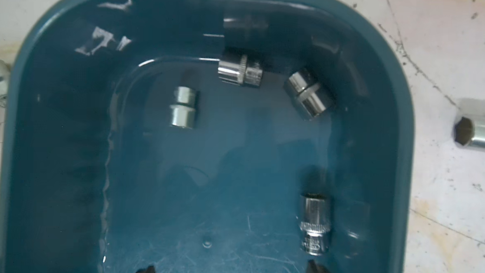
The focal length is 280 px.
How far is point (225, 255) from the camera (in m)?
0.18
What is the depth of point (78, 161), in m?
0.17
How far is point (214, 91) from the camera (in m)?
0.17
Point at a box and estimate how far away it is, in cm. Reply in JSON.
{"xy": [207, 172], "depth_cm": 18.0}
